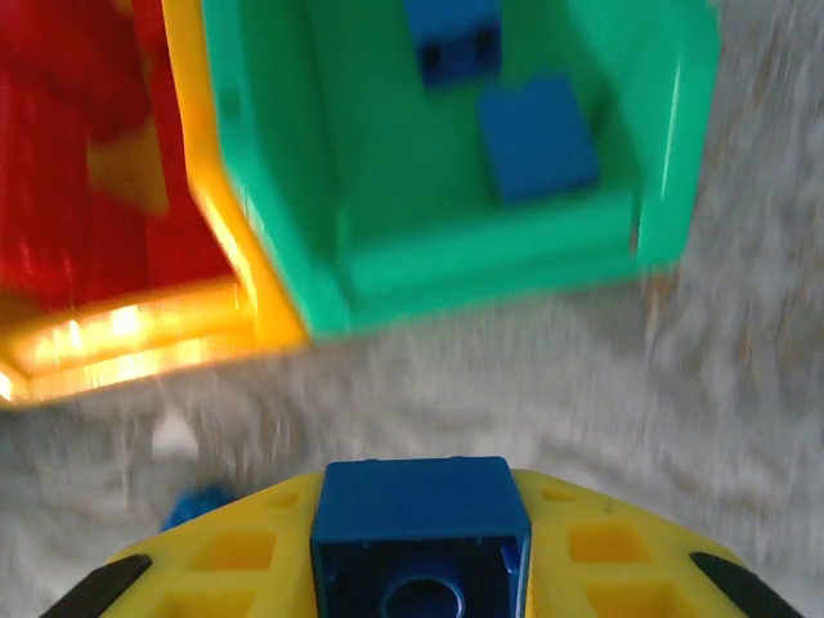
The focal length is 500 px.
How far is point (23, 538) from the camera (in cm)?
21.1
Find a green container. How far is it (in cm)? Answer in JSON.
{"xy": [358, 173], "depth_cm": 20.0}
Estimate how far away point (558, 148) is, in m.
0.159
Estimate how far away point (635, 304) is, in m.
0.182
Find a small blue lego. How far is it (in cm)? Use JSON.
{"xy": [456, 32], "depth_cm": 17.5}
